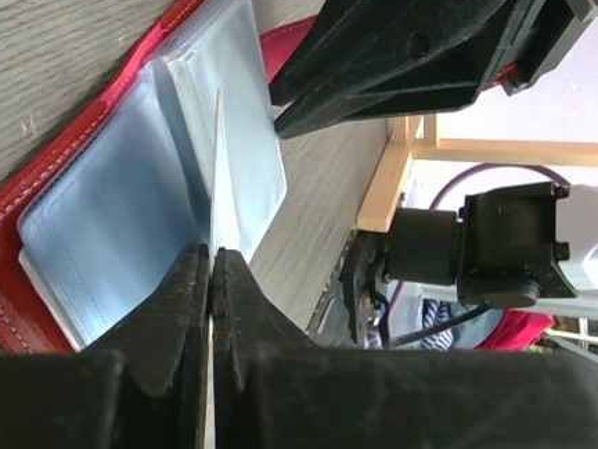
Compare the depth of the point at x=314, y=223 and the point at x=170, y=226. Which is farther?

I think the point at x=314, y=223.

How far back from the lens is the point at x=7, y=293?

The depth is 5.0 inches.

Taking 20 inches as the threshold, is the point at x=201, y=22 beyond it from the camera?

No

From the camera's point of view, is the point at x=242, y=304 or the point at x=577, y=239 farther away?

The farther one is the point at x=577, y=239.

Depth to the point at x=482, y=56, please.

I'd estimate 8.1 inches.

